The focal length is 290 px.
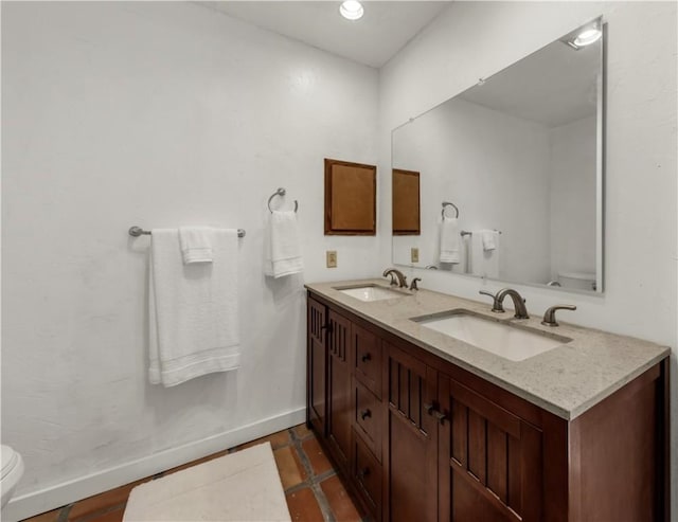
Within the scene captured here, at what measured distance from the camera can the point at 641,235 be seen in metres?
0.88

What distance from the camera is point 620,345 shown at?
33.1 inches

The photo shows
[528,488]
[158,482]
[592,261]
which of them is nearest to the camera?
[528,488]

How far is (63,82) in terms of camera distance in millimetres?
1268

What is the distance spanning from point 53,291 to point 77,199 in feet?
1.40

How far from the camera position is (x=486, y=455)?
0.69 m

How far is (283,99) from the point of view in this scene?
5.73 feet

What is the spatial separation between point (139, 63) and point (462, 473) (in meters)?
2.12

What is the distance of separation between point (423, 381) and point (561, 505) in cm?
38

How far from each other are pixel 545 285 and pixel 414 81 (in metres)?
1.40

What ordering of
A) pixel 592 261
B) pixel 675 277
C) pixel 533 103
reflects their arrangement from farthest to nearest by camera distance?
pixel 533 103 > pixel 592 261 > pixel 675 277

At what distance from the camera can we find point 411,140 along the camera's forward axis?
70.4 inches

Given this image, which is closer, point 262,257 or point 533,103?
point 533,103

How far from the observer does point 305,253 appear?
1.85 meters

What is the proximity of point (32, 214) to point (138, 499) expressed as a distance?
136 cm

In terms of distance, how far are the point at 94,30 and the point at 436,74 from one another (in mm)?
1700

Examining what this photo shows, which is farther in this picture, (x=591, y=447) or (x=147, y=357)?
(x=147, y=357)

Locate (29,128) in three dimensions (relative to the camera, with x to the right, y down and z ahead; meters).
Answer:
(-1.32, -0.56, 1.22)

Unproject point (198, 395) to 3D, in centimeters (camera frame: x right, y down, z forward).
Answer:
(-78, 74, 158)

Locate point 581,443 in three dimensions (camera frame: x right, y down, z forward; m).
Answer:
(0.48, 0.36, 0.57)

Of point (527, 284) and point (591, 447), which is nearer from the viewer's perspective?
point (591, 447)

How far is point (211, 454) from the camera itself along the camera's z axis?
1.61m

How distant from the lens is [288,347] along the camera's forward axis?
1.82 m
